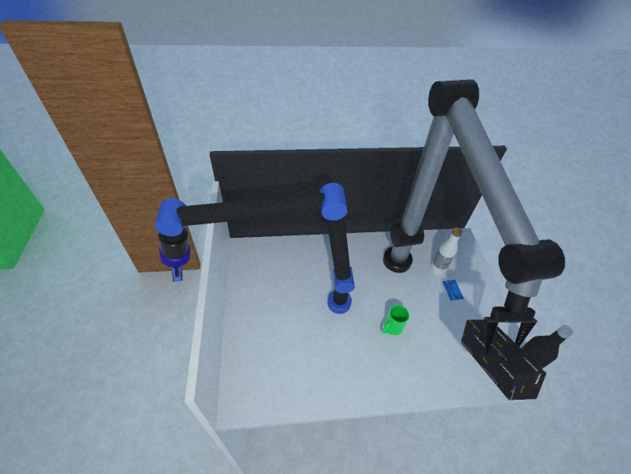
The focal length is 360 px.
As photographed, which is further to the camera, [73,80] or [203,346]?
[73,80]

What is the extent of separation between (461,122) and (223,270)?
89.0cm

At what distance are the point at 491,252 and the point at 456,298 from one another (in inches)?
60.71

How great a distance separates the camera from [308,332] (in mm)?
1241

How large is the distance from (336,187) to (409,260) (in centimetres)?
63.6

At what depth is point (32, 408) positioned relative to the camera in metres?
1.869

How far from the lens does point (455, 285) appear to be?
4.565ft

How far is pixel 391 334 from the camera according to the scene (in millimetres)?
1247

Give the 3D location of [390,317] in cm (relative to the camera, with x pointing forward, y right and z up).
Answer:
(119.7, 24.5, -26.6)

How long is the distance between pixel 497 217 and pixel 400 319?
0.572m

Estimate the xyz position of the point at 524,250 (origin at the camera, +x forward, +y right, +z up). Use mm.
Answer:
(757, 435, -27)

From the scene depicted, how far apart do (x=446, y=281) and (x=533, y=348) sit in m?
0.411

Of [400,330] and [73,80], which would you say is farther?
[73,80]

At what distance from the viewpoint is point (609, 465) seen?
182.3cm

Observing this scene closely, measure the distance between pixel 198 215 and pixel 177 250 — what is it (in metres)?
0.143

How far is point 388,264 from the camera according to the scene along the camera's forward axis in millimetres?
1406

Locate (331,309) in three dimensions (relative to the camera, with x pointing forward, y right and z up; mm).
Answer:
(1284, 57, -254)

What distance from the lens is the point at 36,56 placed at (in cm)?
135.9

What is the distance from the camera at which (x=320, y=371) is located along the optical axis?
3.794 feet

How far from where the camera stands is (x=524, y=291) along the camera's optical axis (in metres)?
0.784

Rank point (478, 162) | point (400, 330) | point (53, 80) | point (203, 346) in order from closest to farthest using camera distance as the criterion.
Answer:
1. point (478, 162)
2. point (203, 346)
3. point (400, 330)
4. point (53, 80)

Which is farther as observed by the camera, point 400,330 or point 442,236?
point 442,236

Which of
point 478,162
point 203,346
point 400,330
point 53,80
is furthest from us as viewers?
point 53,80
